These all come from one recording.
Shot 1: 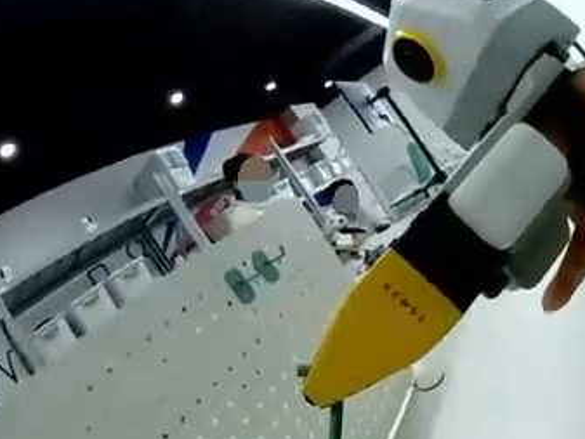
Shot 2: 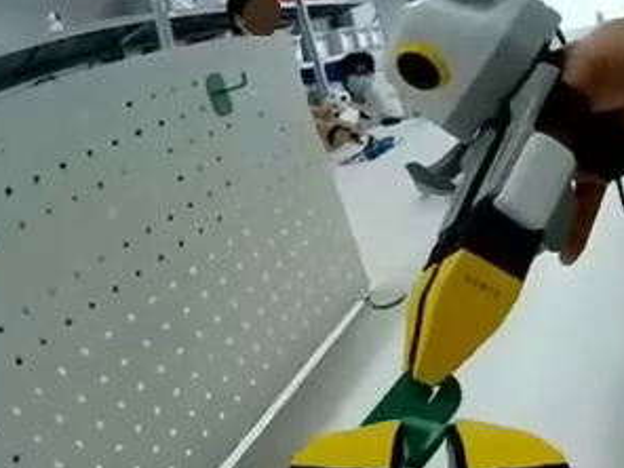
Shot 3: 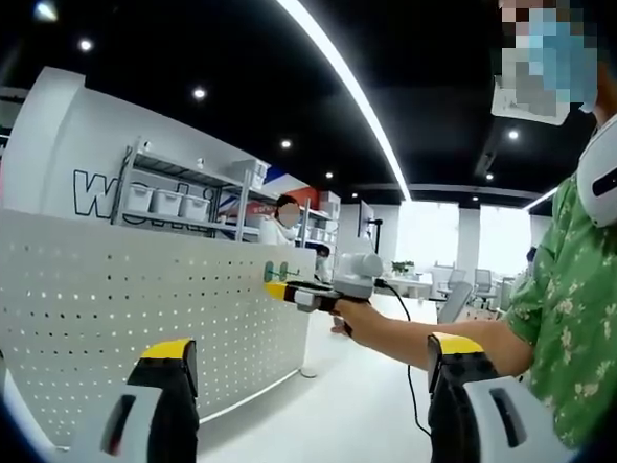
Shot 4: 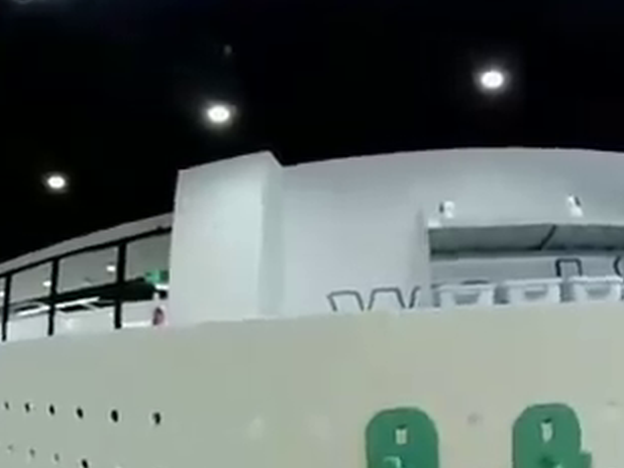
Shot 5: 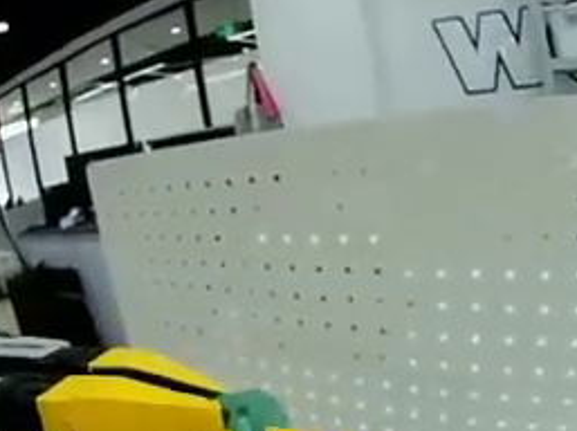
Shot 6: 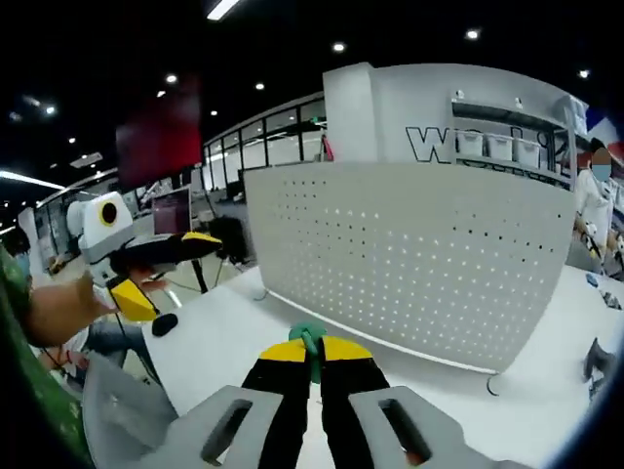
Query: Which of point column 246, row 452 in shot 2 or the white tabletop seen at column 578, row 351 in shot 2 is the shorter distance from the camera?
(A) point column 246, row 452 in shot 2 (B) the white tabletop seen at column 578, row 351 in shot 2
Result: (B)
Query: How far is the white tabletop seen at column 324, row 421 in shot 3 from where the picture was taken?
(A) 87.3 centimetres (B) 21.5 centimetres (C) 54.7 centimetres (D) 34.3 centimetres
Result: (D)
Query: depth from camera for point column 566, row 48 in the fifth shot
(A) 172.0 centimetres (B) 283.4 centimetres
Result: (A)
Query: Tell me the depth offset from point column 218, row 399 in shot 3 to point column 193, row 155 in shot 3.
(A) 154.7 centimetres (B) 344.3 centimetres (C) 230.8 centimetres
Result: (C)
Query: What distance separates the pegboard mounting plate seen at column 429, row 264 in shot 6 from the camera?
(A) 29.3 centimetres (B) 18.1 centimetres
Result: (A)
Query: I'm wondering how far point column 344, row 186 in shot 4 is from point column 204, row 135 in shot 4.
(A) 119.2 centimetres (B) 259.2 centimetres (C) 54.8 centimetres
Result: (A)
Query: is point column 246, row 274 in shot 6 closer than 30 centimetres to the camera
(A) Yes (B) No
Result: (B)
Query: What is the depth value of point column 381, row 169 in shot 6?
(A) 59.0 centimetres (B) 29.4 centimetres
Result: (B)
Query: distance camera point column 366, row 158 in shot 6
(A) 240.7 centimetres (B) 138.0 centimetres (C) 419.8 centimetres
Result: (A)
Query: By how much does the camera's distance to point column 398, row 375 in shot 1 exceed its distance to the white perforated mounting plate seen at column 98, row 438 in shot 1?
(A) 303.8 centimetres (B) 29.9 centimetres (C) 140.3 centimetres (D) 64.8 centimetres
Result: (B)
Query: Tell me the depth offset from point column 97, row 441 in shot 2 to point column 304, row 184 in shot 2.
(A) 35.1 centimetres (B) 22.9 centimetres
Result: (B)
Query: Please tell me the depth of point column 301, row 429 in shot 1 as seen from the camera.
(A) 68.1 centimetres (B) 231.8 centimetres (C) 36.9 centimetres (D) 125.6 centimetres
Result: (C)
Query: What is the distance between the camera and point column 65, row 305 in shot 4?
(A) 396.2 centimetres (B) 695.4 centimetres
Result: (A)
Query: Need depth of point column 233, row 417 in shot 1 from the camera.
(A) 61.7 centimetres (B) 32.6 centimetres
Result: (B)
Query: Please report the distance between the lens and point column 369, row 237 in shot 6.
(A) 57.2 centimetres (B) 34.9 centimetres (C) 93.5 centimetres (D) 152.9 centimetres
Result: (B)
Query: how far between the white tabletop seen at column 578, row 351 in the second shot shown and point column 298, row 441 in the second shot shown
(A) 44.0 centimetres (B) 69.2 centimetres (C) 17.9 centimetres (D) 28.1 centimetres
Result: (D)
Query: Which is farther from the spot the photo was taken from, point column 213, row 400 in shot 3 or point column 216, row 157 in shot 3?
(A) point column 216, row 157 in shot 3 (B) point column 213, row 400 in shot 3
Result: (A)
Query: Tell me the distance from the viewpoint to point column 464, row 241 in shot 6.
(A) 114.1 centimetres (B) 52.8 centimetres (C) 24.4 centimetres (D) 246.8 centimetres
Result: (C)
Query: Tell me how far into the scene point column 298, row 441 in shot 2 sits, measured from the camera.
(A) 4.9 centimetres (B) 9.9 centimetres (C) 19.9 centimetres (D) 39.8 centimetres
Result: (D)
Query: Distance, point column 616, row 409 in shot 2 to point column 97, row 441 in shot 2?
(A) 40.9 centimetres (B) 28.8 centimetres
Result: (A)
